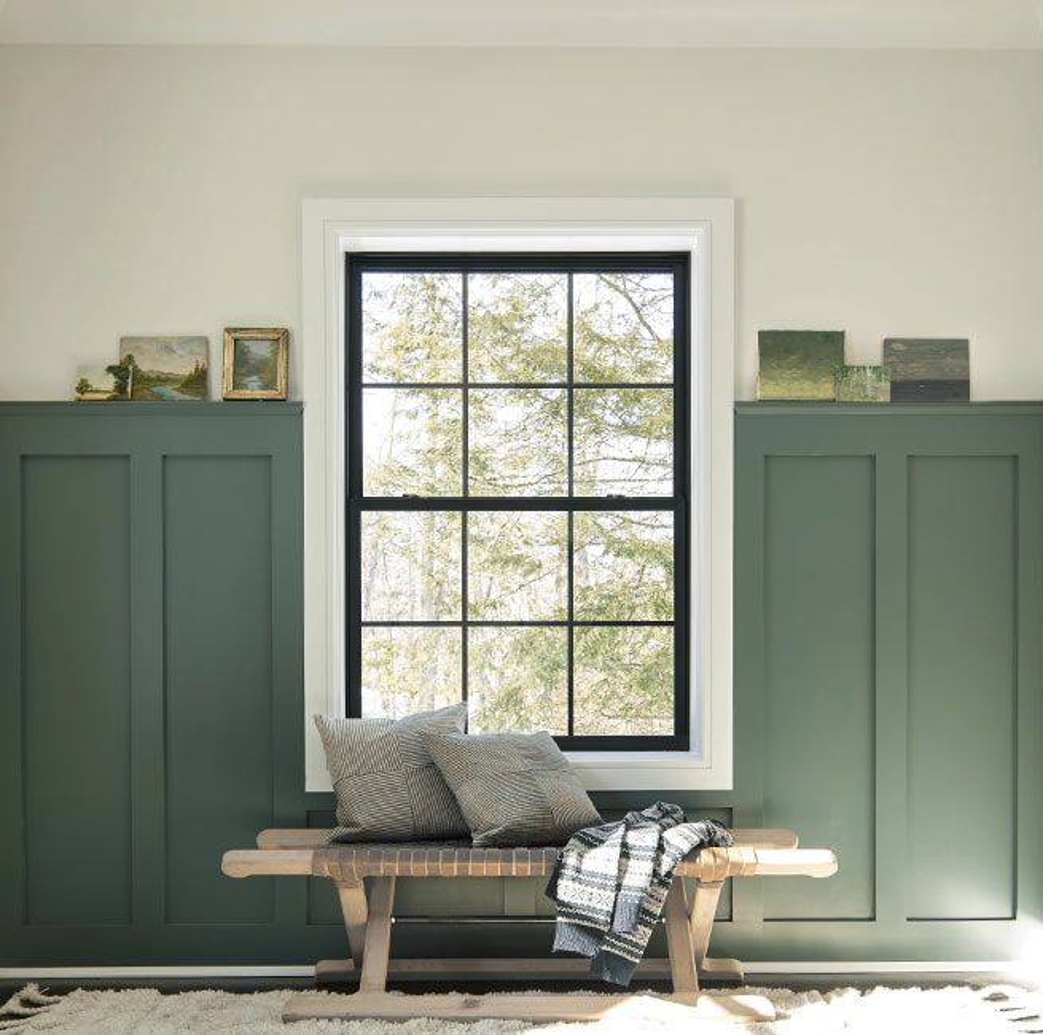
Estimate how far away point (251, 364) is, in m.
3.635
